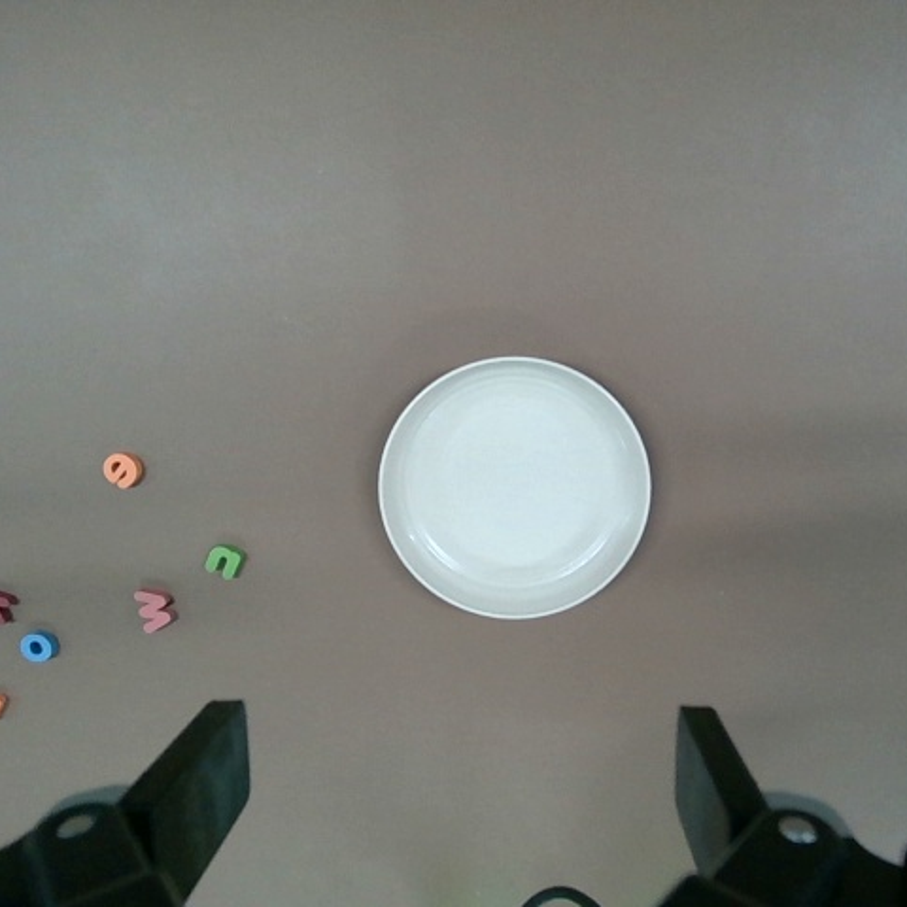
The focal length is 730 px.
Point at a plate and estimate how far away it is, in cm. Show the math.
Location: (514, 477)
Opposite edges: (380, 488), (649, 488)
Size in pixels = 649 - 380 = 269 px
Real size: about 19.8 cm
Distance from the camera = focal length * real size / size in pixels = 730 * 19.8 / 269 = 53.7 cm
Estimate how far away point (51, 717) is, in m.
0.60
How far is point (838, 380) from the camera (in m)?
0.54
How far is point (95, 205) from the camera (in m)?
0.52
